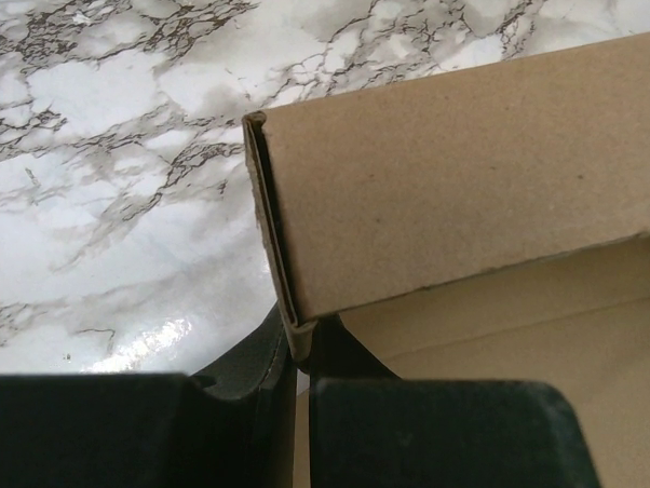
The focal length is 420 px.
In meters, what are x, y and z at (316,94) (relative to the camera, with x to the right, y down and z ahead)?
(-0.005, -0.084, 0.238)

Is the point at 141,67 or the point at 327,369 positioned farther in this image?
the point at 141,67

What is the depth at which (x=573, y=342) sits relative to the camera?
191 millimetres

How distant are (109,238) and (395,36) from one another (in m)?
0.203

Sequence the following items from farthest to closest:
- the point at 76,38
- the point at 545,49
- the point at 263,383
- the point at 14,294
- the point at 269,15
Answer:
1. the point at 545,49
2. the point at 269,15
3. the point at 76,38
4. the point at 14,294
5. the point at 263,383

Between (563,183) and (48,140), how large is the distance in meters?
0.212

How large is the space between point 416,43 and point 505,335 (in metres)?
0.185

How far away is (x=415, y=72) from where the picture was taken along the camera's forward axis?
0.849ft

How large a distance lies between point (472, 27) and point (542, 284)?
0.598 feet

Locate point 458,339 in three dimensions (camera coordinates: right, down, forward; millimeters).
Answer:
(59, 43, 187)

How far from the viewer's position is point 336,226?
83mm

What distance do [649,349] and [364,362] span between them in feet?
0.591

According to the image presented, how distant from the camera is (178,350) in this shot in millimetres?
188

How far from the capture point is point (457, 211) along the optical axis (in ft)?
0.276

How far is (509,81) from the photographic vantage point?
0.310 feet

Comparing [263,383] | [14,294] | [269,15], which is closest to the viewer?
[263,383]

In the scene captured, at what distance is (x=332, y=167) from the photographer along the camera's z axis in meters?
0.087

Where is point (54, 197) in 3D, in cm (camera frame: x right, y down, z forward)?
(-12.3, -2.1, 19.1)

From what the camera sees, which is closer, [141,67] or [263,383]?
[263,383]

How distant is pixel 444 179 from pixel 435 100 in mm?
20

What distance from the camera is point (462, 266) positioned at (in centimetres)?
8.1

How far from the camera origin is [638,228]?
0.272ft

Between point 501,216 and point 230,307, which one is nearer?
point 501,216
